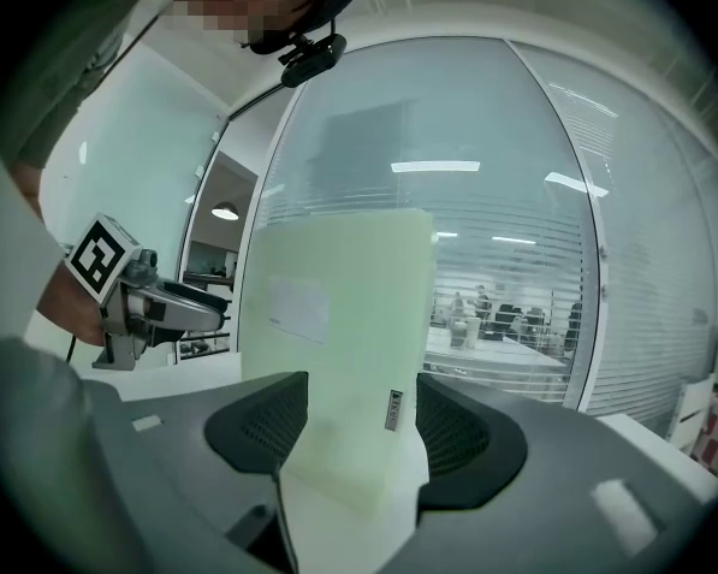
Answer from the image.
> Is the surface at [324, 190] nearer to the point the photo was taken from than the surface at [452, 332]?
No.
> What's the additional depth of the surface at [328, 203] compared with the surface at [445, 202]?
12.2 centimeters.
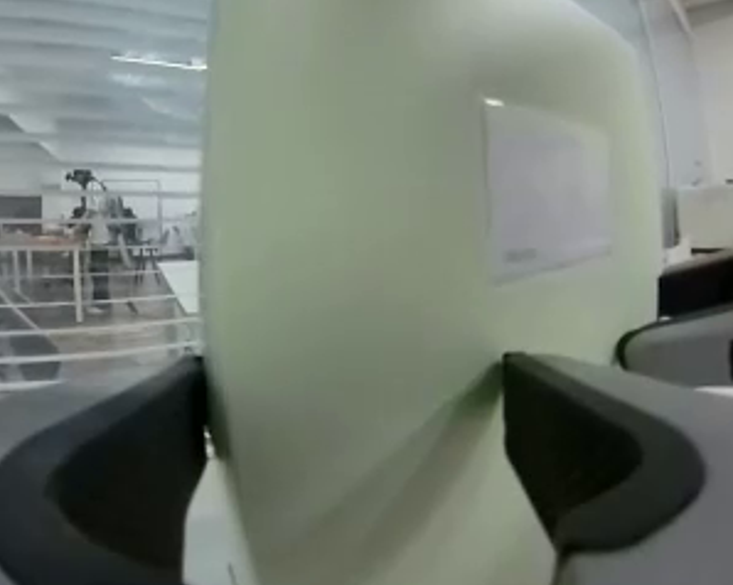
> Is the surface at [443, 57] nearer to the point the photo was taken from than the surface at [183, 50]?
Yes.
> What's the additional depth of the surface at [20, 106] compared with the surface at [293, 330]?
10.9 centimeters.
